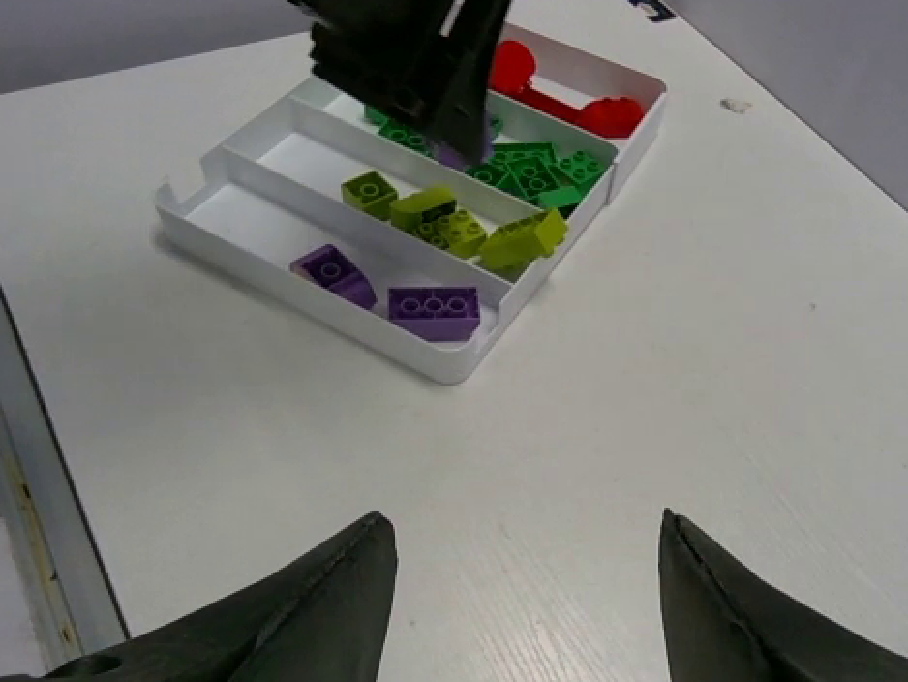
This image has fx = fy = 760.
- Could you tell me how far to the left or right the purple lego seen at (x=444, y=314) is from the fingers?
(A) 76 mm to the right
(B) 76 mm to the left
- B
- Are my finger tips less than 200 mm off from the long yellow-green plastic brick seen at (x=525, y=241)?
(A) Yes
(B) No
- B
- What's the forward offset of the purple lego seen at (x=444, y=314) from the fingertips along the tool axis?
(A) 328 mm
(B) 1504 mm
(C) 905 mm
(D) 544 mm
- A
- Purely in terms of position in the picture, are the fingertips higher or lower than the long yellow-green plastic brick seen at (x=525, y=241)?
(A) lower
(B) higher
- A
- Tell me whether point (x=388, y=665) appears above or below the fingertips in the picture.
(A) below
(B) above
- A
